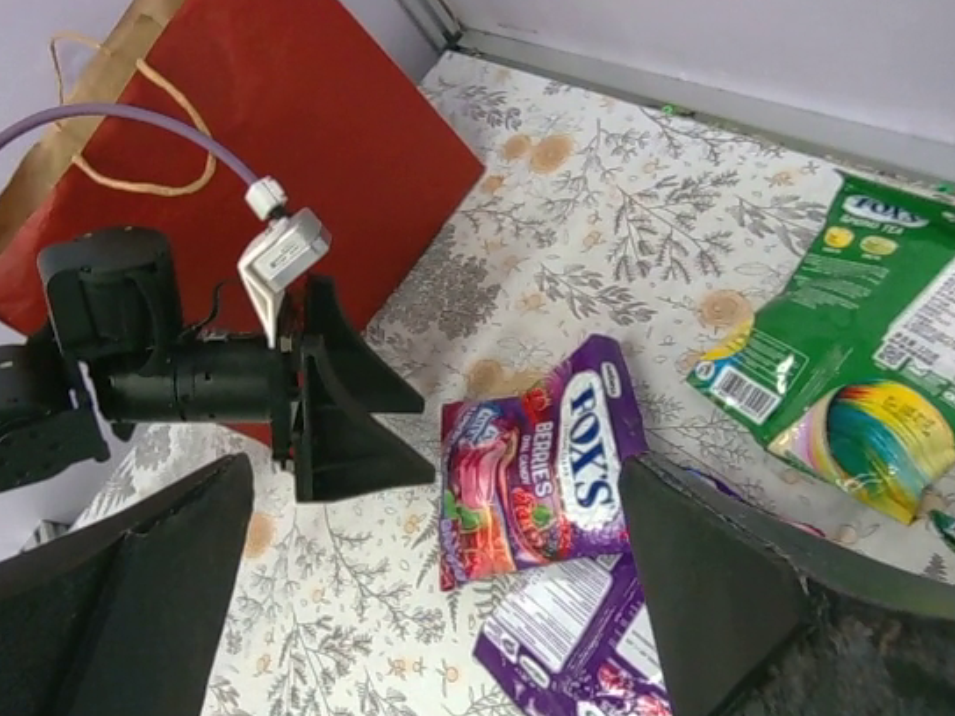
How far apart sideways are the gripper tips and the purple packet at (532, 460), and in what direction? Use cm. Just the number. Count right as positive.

+5.4

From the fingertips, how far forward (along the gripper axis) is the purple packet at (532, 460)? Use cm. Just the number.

14.0

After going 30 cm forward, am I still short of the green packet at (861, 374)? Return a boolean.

False

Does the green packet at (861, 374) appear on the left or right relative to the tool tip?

right

